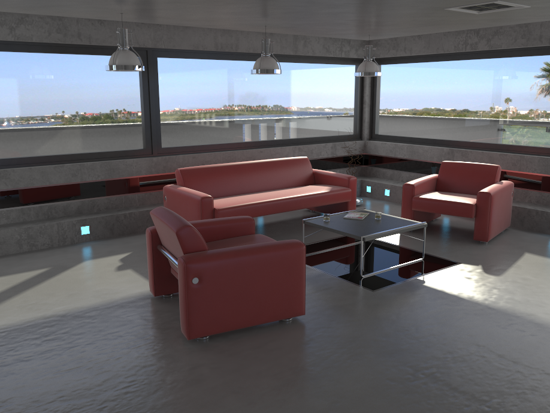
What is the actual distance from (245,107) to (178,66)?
50.9 inches

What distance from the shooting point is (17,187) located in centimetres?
650

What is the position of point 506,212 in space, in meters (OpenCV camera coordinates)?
(3.06, 0.08, 7.03)

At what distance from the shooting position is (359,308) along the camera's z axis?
4663 millimetres

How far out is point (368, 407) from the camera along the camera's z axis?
3.19 metres

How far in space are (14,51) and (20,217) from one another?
200 centimetres

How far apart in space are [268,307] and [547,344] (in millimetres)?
2124

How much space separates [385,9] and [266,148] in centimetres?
382

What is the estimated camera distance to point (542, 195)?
294 inches

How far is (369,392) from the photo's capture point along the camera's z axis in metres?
3.35

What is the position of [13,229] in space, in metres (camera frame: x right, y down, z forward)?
(-3.08, 0.27, 6.25)

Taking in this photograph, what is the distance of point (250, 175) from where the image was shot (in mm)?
7530

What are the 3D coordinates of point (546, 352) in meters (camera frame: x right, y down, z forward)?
(1.97, 1.06, 3.86)

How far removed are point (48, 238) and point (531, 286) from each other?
546 cm

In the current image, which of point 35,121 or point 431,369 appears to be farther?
point 35,121

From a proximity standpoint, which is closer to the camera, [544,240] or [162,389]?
[162,389]

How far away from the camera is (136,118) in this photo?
7.42 meters

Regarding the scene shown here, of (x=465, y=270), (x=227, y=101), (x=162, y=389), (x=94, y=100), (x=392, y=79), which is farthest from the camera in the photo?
(x=392, y=79)

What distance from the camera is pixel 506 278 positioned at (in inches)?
213

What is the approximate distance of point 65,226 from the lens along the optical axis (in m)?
6.61

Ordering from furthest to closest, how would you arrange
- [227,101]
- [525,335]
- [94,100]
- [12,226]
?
1. [227,101]
2. [94,100]
3. [12,226]
4. [525,335]

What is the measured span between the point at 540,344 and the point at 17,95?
617cm

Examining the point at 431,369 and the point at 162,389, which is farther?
the point at 431,369
